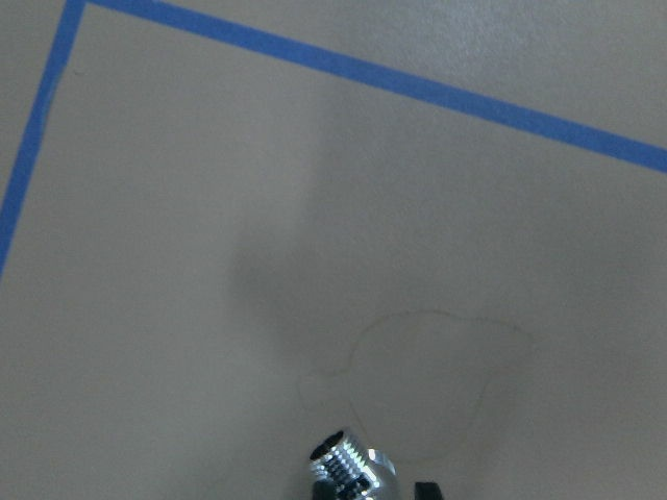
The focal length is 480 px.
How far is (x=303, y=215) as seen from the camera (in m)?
0.229

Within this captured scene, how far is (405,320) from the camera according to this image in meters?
0.226

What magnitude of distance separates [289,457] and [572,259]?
0.531 ft

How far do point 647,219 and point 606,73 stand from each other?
7.0 centimetres

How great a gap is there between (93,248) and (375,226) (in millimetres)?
138

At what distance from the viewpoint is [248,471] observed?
22.8 cm

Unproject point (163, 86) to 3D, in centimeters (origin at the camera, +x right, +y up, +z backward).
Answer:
(-8.3, 7.9, -23.4)

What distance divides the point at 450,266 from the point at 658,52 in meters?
0.138

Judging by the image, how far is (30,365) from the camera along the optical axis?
235 millimetres

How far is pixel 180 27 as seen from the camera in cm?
23.4

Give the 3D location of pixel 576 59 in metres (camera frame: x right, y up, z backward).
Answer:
(0.113, 0.088, -0.224)

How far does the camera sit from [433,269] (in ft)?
0.740

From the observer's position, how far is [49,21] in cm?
23.7

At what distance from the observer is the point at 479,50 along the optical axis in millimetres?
226

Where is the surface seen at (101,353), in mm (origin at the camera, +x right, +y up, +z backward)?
(-113, -51, -233)

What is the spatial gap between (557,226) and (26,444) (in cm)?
27.6

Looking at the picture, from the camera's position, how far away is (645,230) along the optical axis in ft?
0.725

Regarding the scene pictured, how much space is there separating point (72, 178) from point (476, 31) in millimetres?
207
